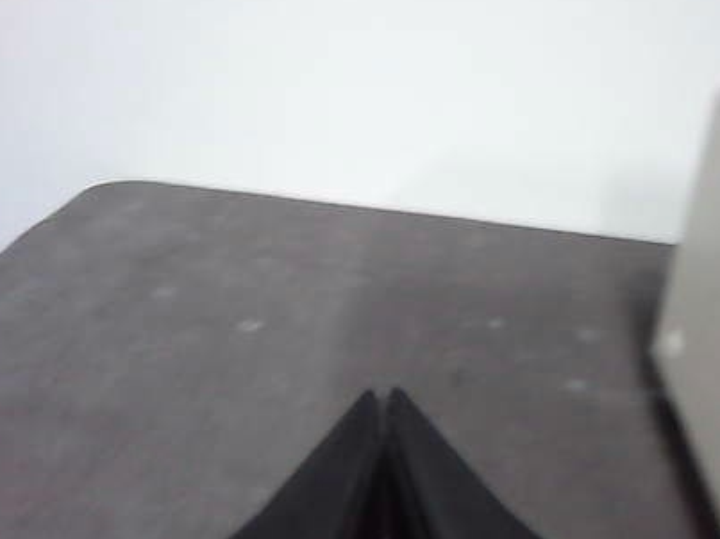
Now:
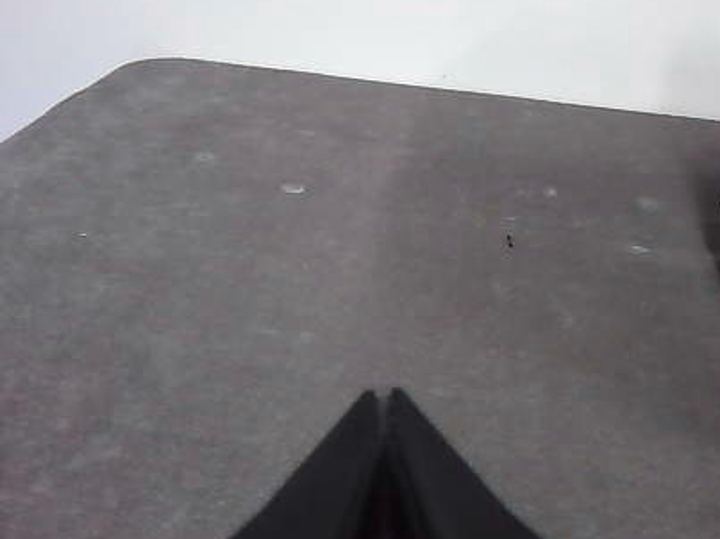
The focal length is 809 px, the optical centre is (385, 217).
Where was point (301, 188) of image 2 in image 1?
[257, 325]
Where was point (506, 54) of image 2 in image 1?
[453, 180]
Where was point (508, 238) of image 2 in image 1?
[454, 375]
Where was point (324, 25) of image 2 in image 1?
[281, 153]
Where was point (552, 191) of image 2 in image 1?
[496, 323]
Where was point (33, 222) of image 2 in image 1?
out of view
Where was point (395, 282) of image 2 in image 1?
hidden
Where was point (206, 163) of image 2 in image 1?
[166, 299]
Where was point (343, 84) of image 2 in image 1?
[300, 207]
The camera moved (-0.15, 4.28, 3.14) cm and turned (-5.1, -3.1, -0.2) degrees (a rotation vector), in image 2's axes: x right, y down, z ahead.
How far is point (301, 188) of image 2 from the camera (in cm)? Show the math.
Match in image 1: (257, 325)
Lens distortion: small
Corrected for the turn = (257, 325) rotated by (5.1, 3.1, 0.2) degrees = (302, 251)
Disparity in y = 251 - 188 = 63 px
Pixels from centre = 251 - 217 = 34 px
Depth = (focal length × move down - pixels from centre × move ahead) / disparity = (809 × 4.28 - 34 × 3.14) / 63 = (3462.52 - 106.76) / 63 = 3355.76 / 63 = 53.3 cm
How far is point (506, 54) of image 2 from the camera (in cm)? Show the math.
Match in image 1: (453, 180)
Lens distortion: small
Corrected for the turn = (453, 180) rotated by (5.1, 3.1, 0.2) degrees = (498, 107)
Disparity in y = 107 - 54 = 53 px
Pixels from centre = 107 - 217 = -110 px
Depth = (focal length × move down - pixels from centre × move ahead) / disparity = (809 × 4.28 - (-110) × 3.14) / 53 = (3462.52 - (-345.4)) / 53 = 3807.92 / 53 = 71.8 cm
